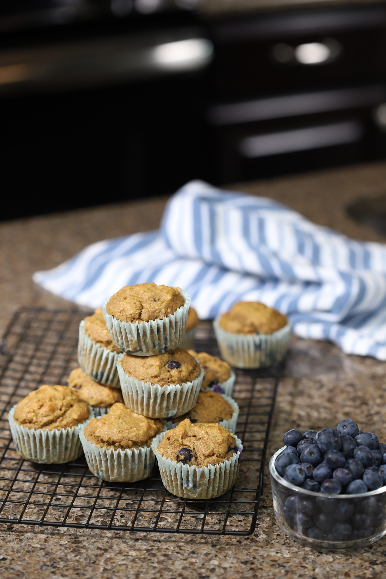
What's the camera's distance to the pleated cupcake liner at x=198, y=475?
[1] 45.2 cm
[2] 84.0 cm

[2]

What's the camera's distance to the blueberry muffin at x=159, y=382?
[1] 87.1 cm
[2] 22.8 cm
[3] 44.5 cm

[1]

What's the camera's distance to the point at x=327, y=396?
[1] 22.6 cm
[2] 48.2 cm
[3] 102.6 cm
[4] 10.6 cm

[3]

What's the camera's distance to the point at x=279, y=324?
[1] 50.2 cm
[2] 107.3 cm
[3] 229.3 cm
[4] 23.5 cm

[2]

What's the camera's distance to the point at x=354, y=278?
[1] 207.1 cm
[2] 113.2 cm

[2]

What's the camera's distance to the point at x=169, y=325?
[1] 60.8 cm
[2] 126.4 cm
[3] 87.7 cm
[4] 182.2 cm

[3]

